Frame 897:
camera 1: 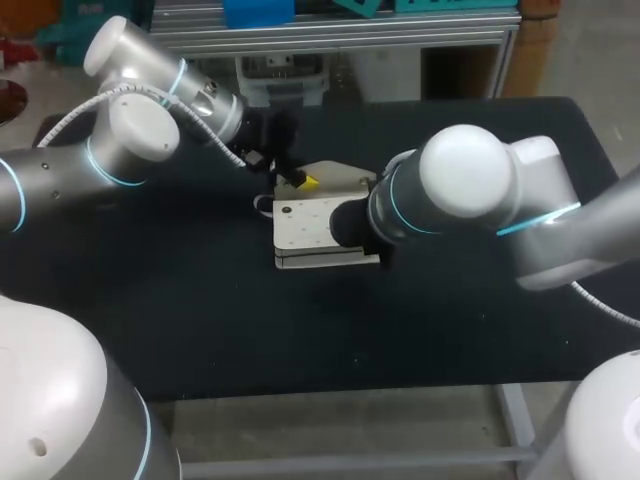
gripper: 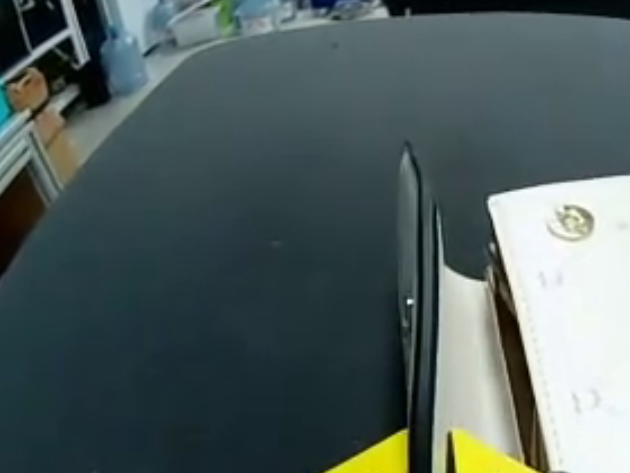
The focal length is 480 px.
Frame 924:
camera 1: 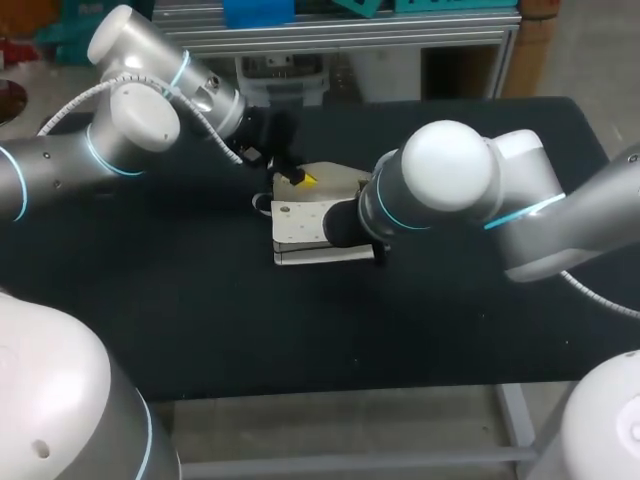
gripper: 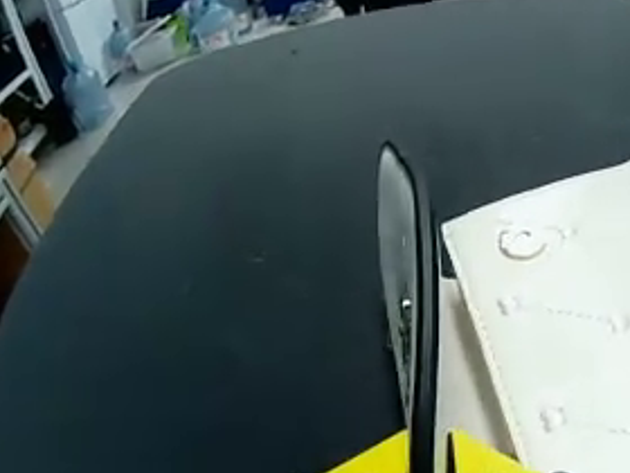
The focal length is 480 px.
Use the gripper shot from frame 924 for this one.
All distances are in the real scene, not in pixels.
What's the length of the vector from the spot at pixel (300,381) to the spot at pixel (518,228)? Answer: approx. 11.8 centimetres
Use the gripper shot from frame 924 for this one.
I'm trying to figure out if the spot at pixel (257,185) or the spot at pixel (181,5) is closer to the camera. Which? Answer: the spot at pixel (257,185)
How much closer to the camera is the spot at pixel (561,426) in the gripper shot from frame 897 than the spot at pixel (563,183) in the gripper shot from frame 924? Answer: 7.0 centimetres
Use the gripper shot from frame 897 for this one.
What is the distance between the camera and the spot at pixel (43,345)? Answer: approx. 26.4 centimetres
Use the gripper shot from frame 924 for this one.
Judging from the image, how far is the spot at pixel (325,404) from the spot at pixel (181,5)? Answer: approx. 440.4 centimetres
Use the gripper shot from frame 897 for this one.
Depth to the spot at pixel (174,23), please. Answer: approx. 369.3 centimetres
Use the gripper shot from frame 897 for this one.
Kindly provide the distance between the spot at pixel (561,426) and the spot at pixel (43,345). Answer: approx. 28.8 centimetres
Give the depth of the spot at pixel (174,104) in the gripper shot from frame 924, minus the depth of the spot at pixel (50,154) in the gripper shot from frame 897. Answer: -35.9 centimetres
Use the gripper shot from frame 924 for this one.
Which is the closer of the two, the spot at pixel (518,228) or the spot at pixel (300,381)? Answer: the spot at pixel (518,228)
